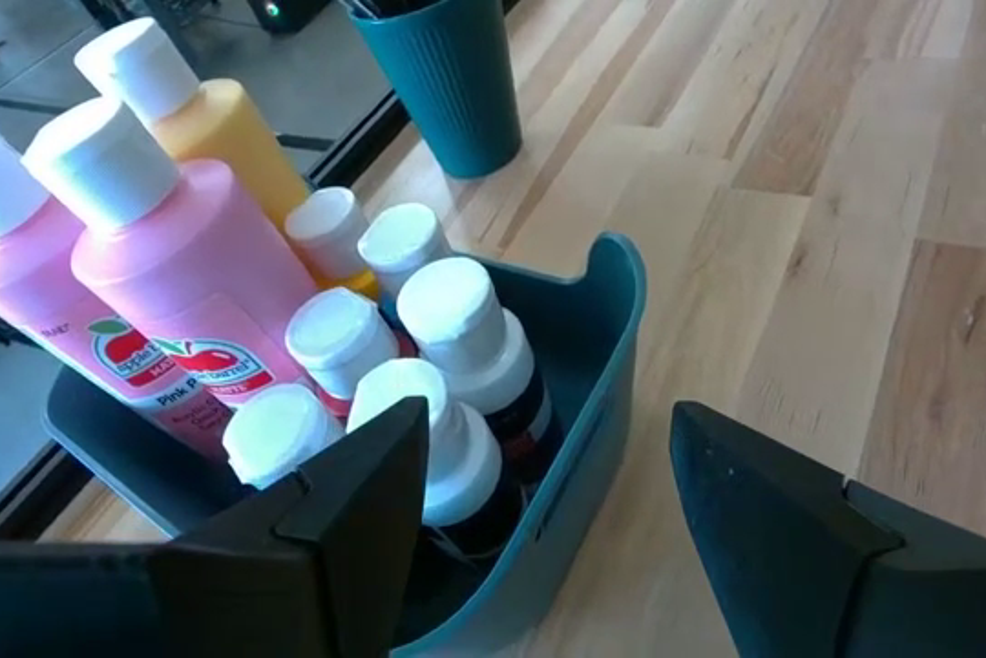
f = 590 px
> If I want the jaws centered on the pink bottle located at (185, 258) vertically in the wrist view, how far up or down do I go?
up: 2.2 centimetres
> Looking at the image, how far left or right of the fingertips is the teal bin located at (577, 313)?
right: 1.9 centimetres
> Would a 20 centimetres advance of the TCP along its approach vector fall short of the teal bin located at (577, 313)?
no
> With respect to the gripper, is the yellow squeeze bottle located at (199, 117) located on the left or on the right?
left
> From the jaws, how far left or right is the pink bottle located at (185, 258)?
left: 9.0 centimetres
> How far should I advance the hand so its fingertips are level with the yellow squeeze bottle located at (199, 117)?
~10.4 centimetres
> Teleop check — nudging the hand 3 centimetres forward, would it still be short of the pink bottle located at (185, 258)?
yes
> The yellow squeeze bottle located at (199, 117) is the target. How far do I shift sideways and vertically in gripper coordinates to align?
left: 10.6 centimetres, up: 5.6 centimetres
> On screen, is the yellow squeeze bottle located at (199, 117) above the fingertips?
yes
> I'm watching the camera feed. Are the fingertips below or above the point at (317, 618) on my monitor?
above
